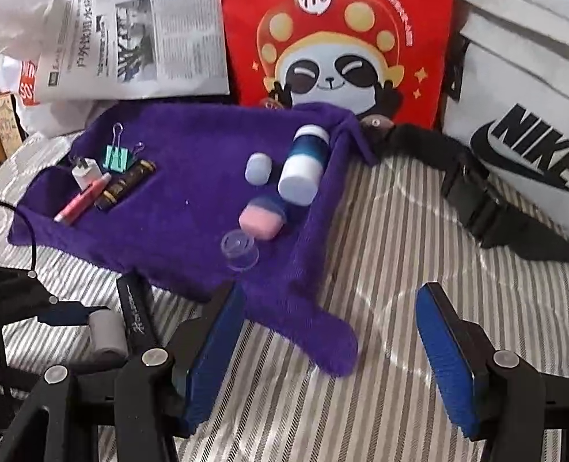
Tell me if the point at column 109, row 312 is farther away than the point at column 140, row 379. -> Yes
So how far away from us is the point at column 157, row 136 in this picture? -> Roughly 41 cm
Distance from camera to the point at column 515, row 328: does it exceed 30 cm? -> No
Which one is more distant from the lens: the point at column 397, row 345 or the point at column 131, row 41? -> The point at column 131, row 41
